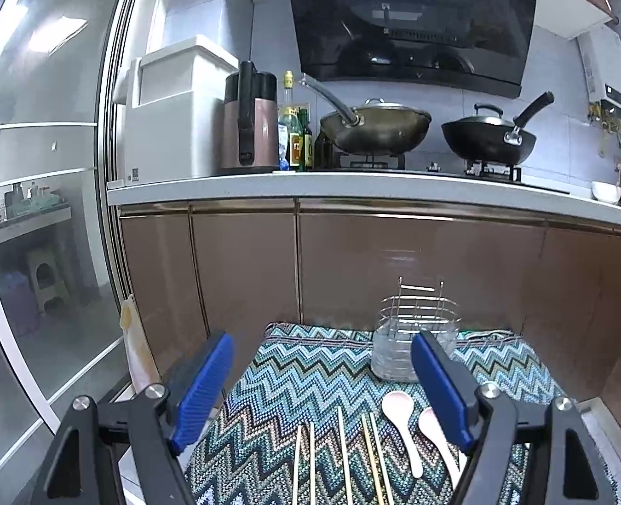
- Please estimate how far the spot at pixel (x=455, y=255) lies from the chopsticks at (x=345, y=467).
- 17.6 inches
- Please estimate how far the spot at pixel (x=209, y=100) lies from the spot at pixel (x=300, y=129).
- 14.5 inches
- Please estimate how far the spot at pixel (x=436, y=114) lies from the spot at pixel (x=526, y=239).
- 26.8 inches
